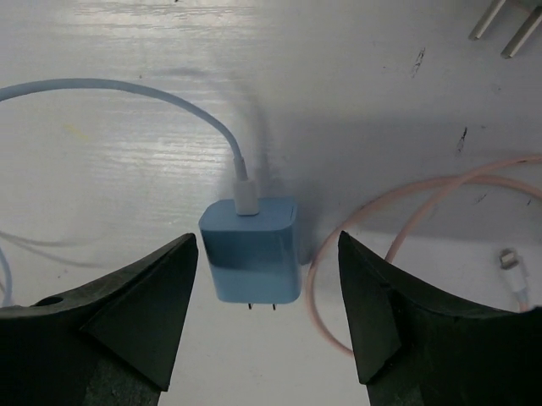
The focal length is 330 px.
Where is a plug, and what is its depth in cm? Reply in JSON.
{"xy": [251, 249], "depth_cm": 14.0}
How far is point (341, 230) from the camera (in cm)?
16.2
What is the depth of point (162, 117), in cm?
14.6
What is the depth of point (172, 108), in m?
0.14
